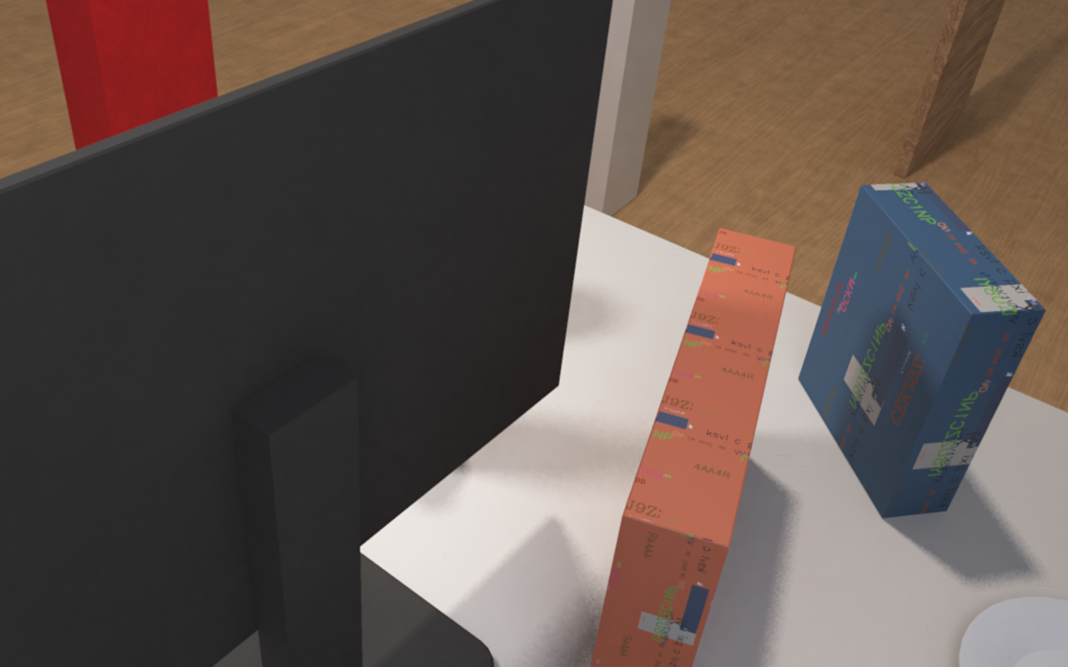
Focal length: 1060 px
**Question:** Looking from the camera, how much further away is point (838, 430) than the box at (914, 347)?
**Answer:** Roughly 12.0 centimeters.

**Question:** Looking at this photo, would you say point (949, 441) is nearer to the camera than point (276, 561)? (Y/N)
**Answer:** N.

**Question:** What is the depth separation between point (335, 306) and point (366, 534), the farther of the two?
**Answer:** Roughly 12.7 centimeters.

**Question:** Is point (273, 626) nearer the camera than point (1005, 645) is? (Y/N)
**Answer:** Y.

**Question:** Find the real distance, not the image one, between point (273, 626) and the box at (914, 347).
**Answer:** Roughly 50.1 centimeters.

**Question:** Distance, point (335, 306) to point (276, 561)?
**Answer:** Roughly 13.2 centimeters.

